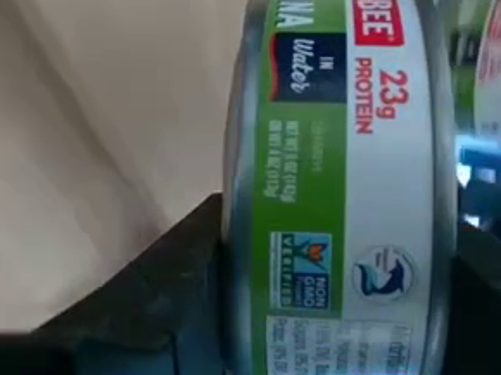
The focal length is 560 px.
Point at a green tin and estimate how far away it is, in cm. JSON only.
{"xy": [341, 197], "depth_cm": 7.9}
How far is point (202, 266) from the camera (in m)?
0.074
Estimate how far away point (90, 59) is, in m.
0.148
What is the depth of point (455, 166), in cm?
8.1
